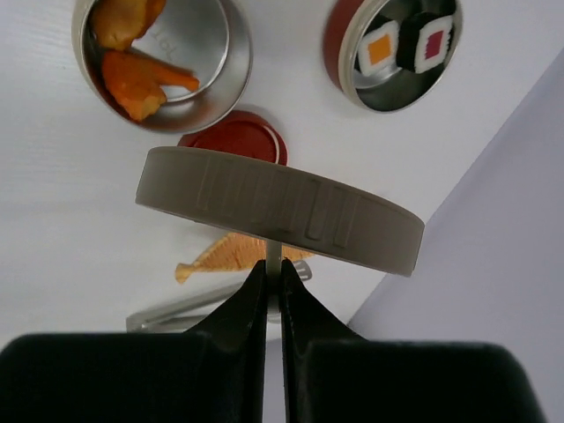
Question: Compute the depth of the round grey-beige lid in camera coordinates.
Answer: Approx. 91 millimetres

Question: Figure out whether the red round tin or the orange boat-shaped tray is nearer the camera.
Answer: The red round tin

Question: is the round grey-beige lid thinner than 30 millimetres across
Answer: Yes

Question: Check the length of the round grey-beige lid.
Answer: Approx. 96 millimetres

